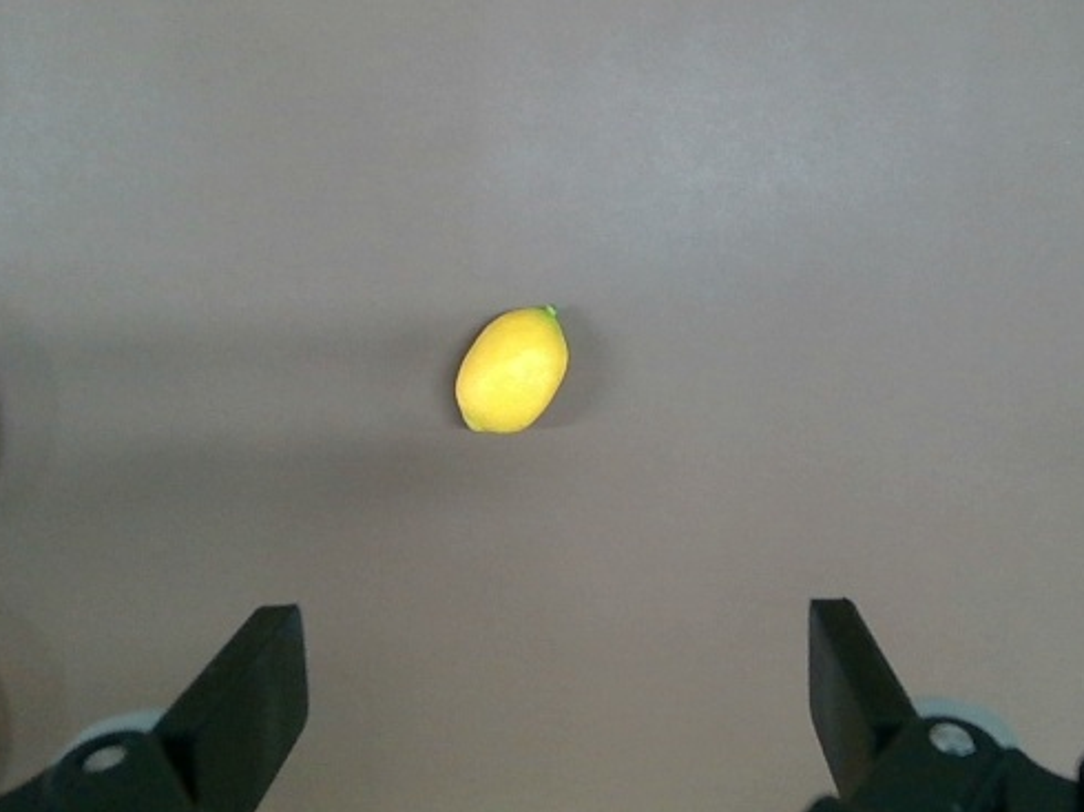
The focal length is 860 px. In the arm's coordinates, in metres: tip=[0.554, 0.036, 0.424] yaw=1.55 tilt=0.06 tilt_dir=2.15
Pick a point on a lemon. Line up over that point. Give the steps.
Lemon: pixel (514, 363)
Spot straight below the gripper: (564, 345)
Error right in the picture ≈ -0.032 m
Error up in the picture ≈ -0.009 m
Picture right, in the arm's axes = (cos(yaw), sin(yaw)) = (cos(1.55), sin(1.55)) = (0.021, 1.000)
Picture up, in the arm's axes = (-sin(yaw), cos(yaw)) = (-1.000, 0.021)
Move = error right × picture right + error up × picture up = -0.032 × (0.021, 1.000) + (-0.009) × (-1.000, 0.021) = (0.008, -0.032) m
Goal = tip + move = (0.554, 0.036) + (0.008, -0.032) = (0.562, 0.004) m
Distance to move = √(0.008² + (-0.032)²) = 0.033 m
Lined up before the move (within 0.02 m)? 0.033 ≥ 0.02, so no
